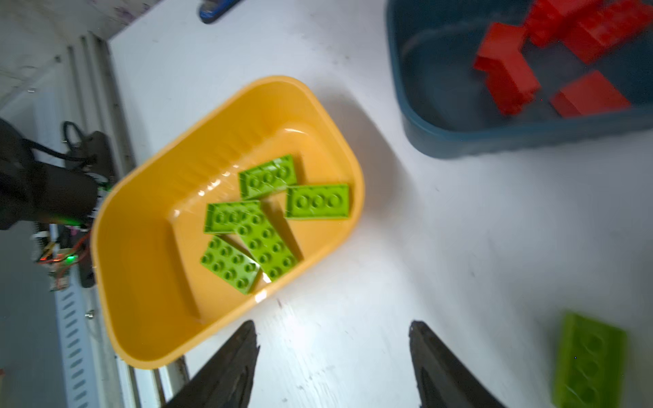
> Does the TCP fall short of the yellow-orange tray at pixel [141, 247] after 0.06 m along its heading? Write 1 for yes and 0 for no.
1
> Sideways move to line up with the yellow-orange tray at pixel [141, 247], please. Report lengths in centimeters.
20.1 cm left
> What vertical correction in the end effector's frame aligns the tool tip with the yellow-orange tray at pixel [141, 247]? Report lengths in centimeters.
6.4 cm down
